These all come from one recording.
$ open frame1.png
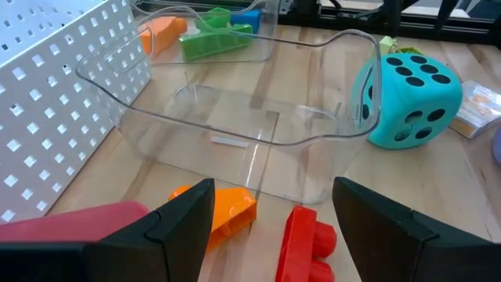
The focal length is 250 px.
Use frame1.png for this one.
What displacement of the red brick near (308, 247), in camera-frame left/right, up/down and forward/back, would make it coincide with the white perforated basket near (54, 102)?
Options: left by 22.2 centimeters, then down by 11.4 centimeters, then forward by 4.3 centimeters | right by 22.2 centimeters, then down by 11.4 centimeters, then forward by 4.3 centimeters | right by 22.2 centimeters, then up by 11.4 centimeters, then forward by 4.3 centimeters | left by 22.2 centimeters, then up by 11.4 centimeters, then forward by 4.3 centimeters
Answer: left by 22.2 centimeters, then up by 11.4 centimeters, then forward by 4.3 centimeters
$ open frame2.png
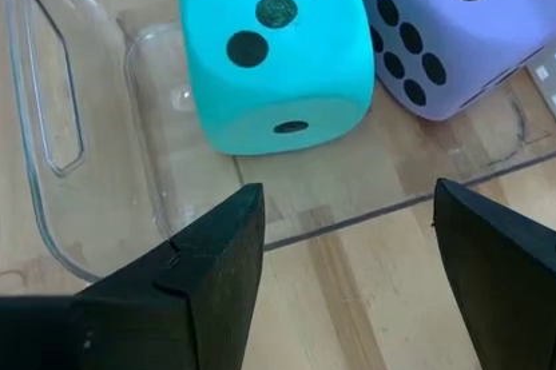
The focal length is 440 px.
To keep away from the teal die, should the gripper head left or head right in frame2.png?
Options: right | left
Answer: right
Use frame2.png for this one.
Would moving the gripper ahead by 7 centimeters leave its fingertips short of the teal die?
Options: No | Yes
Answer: Yes
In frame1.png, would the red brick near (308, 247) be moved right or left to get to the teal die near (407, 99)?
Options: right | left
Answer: right
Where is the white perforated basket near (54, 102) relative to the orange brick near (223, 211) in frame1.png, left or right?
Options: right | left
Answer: left
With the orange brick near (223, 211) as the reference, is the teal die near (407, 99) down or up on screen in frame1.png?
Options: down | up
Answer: up
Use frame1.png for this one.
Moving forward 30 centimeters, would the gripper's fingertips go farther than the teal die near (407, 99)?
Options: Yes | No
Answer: Yes
